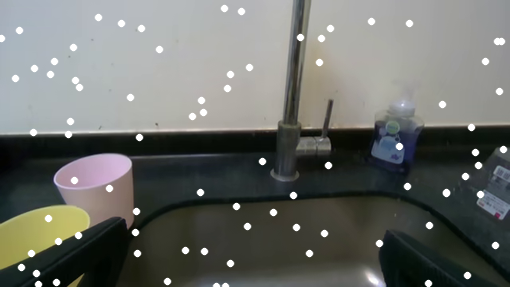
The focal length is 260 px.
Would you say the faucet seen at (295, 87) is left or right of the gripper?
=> right
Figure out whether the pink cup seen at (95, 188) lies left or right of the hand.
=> left
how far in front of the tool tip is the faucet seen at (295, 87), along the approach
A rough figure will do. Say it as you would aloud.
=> three hundred ten millimetres
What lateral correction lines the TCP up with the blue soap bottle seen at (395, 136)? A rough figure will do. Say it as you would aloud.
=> right: two hundred forty-two millimetres
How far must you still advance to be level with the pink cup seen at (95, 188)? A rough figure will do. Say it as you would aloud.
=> one hundred forty-four millimetres
